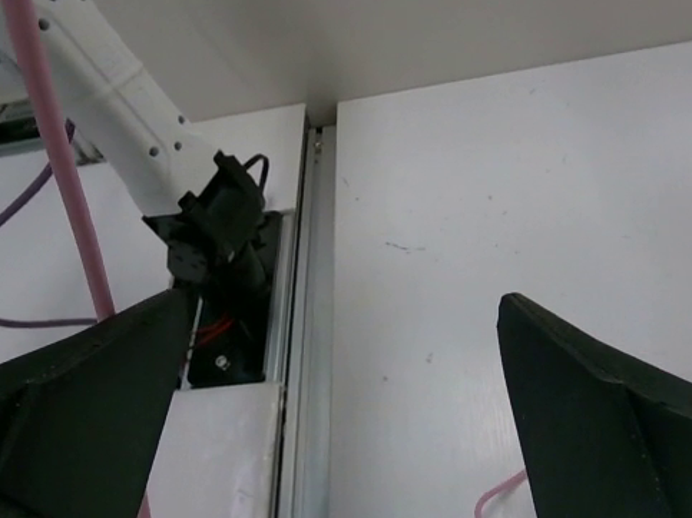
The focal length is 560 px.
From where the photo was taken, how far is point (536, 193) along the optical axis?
55.4cm

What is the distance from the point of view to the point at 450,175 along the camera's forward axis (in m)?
0.597

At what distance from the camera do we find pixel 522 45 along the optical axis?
0.662m

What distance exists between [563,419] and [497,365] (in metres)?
0.363

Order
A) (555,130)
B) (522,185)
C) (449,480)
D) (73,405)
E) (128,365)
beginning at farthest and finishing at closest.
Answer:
(555,130) → (522,185) → (449,480) → (128,365) → (73,405)

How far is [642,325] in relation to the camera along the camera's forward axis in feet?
1.450

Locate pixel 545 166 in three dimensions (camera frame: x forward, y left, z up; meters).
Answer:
(0.574, -0.207, 0.096)

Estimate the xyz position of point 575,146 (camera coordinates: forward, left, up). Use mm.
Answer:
(583, -243, 119)

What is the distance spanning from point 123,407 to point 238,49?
2.074ft

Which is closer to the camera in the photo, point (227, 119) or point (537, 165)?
point (537, 165)

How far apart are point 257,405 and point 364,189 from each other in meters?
0.260

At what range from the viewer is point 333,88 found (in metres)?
0.710

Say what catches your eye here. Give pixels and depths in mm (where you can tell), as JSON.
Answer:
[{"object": "metal rail", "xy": [308, 367], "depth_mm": 488}, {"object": "cable", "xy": [59, 150]}]

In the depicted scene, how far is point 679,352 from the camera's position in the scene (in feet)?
1.383

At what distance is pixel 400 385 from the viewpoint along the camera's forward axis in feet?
1.501

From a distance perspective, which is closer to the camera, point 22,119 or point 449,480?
point 449,480

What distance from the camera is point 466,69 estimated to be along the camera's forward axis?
0.687 m

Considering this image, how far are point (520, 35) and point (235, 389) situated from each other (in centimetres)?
51.3
